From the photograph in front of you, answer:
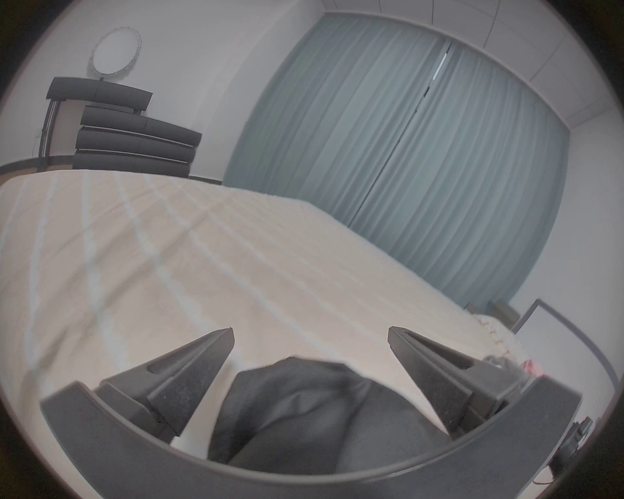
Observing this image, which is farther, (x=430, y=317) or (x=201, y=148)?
(x=201, y=148)

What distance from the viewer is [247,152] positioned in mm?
1677

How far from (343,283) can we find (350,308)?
7.5cm

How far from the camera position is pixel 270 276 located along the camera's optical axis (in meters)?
0.24

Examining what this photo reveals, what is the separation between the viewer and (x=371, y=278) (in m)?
0.46

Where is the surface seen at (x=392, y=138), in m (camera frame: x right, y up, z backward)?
(0.660, 0.903, -1.136)

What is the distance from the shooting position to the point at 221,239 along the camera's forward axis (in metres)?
0.26

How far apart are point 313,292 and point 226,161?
2.15 meters

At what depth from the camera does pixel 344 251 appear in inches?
21.86

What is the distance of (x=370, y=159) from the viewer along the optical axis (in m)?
1.24

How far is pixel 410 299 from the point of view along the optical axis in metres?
0.47

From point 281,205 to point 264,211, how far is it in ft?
0.70

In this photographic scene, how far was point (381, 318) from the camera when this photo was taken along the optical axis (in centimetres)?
29.0

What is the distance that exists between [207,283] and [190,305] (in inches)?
1.48

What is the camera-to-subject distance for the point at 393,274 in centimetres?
64.5

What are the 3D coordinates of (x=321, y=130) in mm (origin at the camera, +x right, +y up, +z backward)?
(95, 1083, -1340)

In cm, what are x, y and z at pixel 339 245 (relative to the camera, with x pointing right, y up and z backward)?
(9.9, 1.3, -59.1)

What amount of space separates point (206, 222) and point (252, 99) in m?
2.09

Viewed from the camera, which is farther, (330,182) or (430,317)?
(330,182)

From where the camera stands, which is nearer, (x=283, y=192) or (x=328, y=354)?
(x=328, y=354)

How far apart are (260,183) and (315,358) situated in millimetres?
1800

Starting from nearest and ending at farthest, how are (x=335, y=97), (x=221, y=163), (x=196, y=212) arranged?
(x=196, y=212)
(x=335, y=97)
(x=221, y=163)

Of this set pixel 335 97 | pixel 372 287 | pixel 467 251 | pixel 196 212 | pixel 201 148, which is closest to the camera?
pixel 196 212
